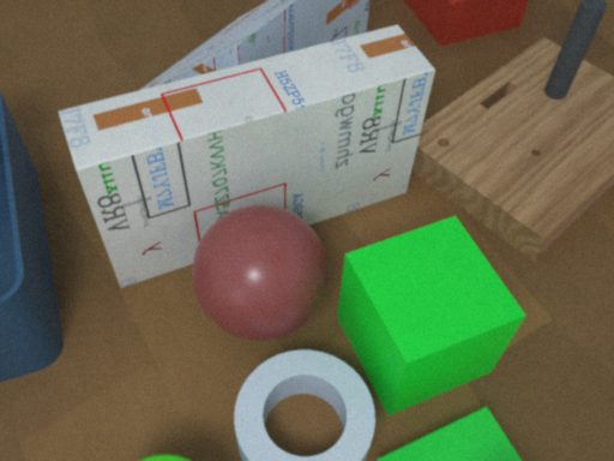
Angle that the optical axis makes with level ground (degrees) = 53
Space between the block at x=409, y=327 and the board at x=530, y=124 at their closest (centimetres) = 4.5
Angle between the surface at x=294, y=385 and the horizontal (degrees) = 90
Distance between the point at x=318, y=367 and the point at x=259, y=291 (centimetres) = 4.1
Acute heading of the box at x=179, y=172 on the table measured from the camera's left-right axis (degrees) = 24
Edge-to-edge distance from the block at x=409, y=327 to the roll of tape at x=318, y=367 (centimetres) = 0.8
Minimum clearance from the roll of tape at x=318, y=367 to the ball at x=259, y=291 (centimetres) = 0.7
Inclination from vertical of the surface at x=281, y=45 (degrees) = 0
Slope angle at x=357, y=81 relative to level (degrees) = 0
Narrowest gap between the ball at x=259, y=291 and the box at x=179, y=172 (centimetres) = 0.5
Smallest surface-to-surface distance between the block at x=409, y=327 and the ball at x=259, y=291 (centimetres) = 0.6
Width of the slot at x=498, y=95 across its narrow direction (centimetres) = 0.6
